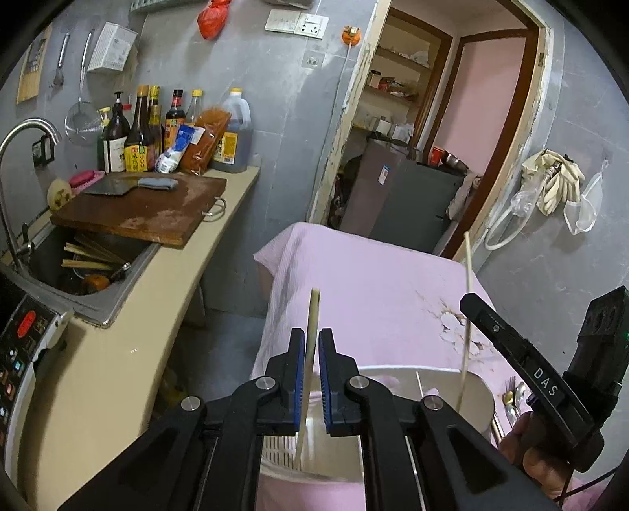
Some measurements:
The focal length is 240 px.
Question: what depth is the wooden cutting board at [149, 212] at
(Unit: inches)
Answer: Roughly 14.0 in

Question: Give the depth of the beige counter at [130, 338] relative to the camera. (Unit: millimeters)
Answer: Roughly 215 mm

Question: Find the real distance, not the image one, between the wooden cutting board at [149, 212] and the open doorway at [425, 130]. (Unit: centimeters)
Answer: Roughly 201.4 cm

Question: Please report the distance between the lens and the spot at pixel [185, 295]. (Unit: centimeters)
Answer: Roughly 28.7 cm

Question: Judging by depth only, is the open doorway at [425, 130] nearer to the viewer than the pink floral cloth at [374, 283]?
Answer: Nope

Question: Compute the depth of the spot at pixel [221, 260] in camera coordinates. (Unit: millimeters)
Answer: Roughly 944 mm

